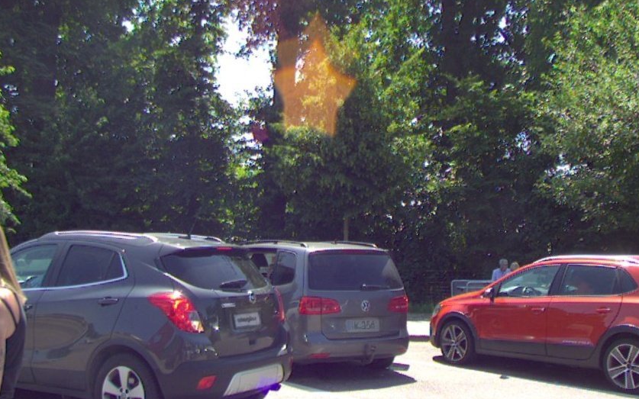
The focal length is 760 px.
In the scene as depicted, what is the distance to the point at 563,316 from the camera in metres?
9.21

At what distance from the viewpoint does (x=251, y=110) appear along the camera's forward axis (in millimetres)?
26856

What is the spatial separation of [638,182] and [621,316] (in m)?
11.2

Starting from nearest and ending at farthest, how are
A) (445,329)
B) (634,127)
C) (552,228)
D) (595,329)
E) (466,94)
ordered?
(595,329) < (445,329) < (634,127) < (552,228) < (466,94)

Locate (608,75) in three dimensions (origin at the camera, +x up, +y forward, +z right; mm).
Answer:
(2814, 18937, 6857)

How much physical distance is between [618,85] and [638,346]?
11325 millimetres

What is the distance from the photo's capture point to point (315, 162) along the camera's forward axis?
60.0 feet

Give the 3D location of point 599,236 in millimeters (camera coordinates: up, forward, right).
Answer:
(-1102, 23759, 8456)

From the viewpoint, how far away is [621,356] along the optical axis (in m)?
8.68

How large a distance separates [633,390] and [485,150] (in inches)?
728

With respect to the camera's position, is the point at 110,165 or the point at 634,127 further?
the point at 110,165

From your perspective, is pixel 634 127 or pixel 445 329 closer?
pixel 445 329

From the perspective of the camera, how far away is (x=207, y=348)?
5.78 meters

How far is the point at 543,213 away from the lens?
2425 centimetres

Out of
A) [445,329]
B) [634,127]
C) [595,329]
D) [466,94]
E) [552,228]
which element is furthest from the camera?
[466,94]

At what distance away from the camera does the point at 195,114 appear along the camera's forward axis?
2637cm

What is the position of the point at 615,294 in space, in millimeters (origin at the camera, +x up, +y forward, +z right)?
(-1037, 8773, 3316)

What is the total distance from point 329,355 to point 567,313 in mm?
2883

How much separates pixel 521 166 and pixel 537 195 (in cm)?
140

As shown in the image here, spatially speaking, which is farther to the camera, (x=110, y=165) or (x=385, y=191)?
(x=110, y=165)

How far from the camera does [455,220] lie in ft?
86.5

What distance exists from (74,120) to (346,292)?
76.1 feet

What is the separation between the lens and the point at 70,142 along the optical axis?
27580mm
